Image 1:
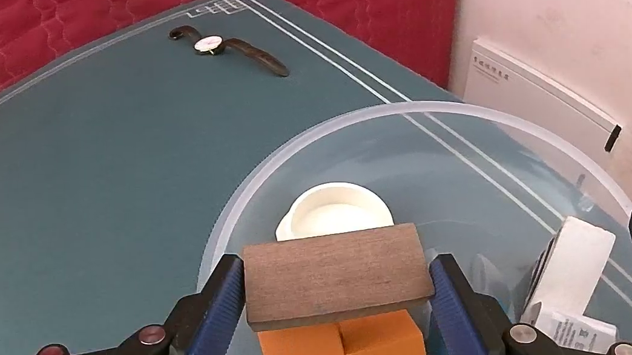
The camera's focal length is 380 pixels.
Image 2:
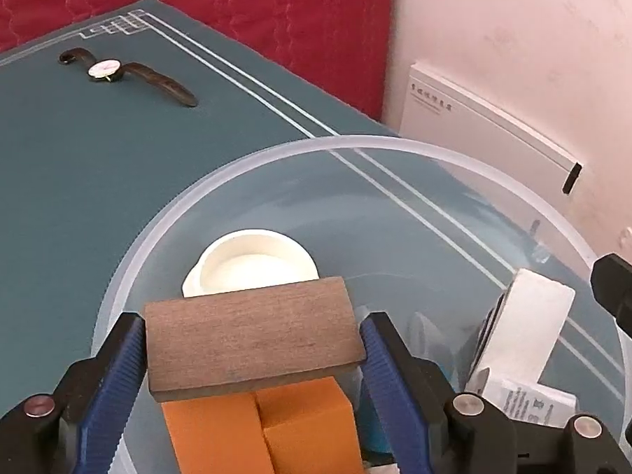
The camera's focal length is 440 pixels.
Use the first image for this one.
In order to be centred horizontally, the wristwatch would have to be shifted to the right.
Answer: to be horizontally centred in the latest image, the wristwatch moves right.
